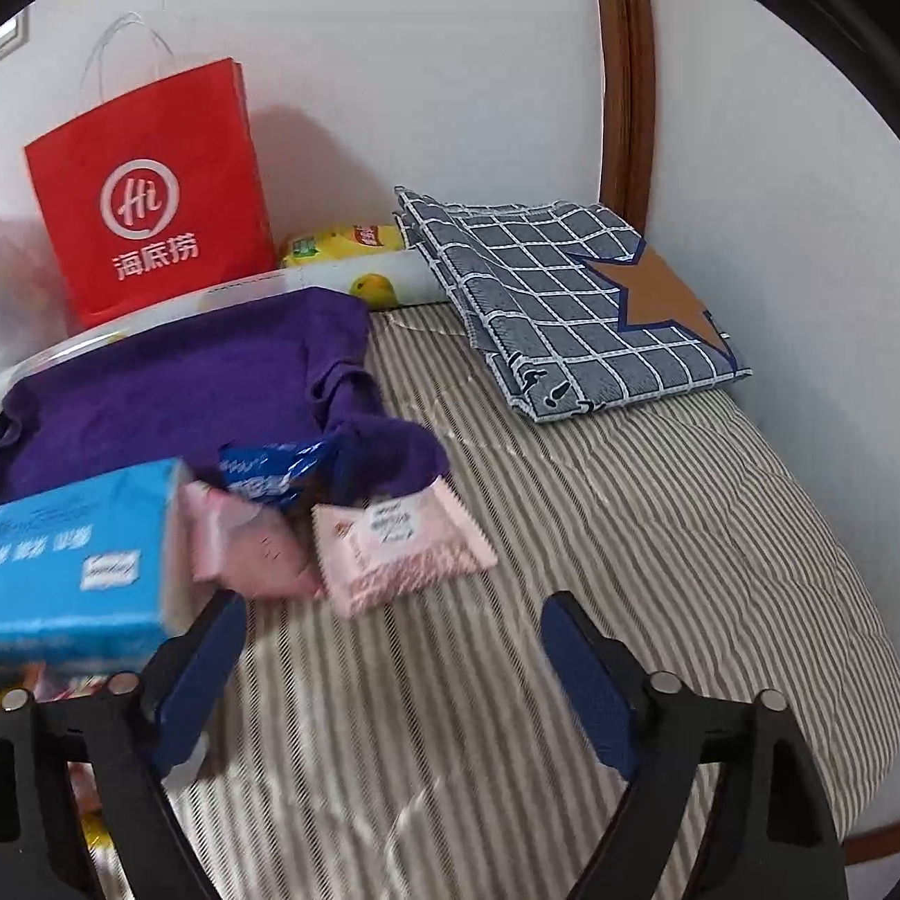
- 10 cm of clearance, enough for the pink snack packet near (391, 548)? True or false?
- true
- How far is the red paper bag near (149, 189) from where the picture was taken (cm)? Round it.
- It's 28 cm away.
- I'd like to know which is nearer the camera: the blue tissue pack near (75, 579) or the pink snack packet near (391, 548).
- I'd say the blue tissue pack.
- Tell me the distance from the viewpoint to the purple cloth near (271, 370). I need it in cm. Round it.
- It's 31 cm away.
